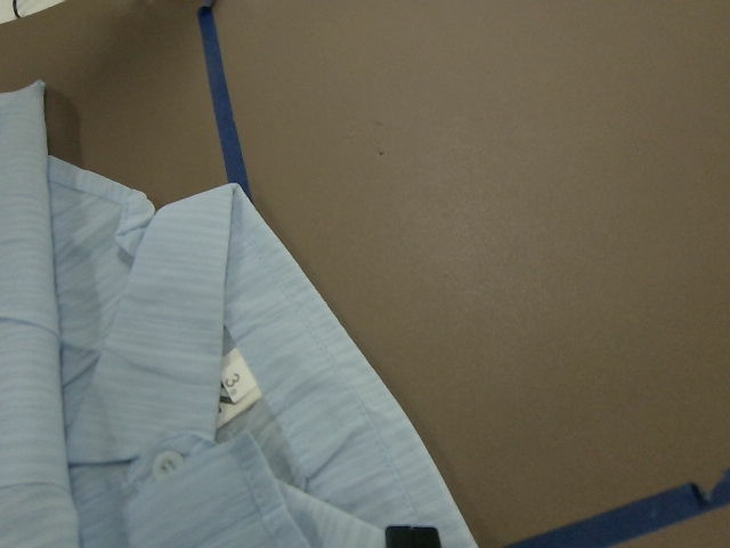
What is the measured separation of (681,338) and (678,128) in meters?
0.114

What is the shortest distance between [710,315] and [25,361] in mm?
275

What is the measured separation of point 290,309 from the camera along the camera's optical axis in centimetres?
22.5

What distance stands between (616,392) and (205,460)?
0.155 metres

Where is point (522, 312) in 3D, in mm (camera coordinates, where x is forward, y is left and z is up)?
(217, -64, -16)

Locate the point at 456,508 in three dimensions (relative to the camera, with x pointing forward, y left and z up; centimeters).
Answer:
(17.5, -3.0, -7.8)

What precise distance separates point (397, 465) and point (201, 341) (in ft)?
0.316

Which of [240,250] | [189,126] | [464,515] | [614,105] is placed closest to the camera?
[464,515]

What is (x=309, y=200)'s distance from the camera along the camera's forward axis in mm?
260

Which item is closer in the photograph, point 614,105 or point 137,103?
point 614,105

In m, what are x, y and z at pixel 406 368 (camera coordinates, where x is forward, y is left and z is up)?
(0.210, -0.016, -0.038)

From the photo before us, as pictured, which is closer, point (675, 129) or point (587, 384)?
point (587, 384)

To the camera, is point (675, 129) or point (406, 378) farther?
point (675, 129)

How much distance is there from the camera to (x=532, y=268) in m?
0.227

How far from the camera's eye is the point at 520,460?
0.188m

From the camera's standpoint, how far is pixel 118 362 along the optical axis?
0.221 meters

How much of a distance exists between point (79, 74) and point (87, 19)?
57 millimetres

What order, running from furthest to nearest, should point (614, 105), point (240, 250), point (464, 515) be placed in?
point (614, 105) > point (240, 250) > point (464, 515)

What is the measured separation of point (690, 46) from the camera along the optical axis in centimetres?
28.5

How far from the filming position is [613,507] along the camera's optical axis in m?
0.178

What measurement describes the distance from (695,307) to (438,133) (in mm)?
142

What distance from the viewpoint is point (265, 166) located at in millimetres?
275

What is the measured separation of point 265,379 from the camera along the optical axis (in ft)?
0.687
